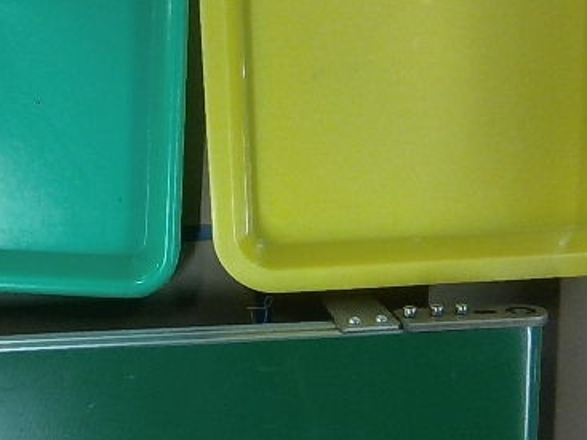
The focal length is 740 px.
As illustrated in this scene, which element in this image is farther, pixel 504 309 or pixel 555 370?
pixel 555 370

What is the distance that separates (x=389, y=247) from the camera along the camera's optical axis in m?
0.46

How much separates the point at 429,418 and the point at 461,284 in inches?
3.76

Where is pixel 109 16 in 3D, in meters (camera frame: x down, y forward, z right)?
(-0.118, 0.428, -0.107)

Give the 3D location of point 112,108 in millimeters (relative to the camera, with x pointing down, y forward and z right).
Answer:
(-67, 437, -107)

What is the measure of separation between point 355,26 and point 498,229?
153 millimetres

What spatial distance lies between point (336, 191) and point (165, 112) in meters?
0.12

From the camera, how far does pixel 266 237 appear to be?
45.8 cm

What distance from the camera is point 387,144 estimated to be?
45.8 cm

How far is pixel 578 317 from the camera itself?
1.619ft

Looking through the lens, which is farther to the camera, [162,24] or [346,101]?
[346,101]

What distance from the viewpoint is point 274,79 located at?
17.47 inches

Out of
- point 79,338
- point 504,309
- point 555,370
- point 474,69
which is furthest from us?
point 555,370

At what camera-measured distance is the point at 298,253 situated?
1.483ft

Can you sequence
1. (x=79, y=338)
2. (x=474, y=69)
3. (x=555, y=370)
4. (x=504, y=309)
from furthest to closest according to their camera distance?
(x=555, y=370) → (x=474, y=69) → (x=504, y=309) → (x=79, y=338)

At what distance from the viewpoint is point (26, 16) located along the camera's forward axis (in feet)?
1.39

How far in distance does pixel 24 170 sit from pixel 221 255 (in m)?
0.13

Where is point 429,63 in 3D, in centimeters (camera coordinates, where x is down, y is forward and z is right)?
(-9.3, 45.3, 8.0)

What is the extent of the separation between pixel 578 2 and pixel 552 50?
0.03 metres

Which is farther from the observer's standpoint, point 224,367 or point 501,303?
point 501,303

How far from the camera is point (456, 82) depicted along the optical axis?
0.46 m

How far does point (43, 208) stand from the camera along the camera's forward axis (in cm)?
44.2

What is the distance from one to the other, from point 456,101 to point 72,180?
23.5 cm
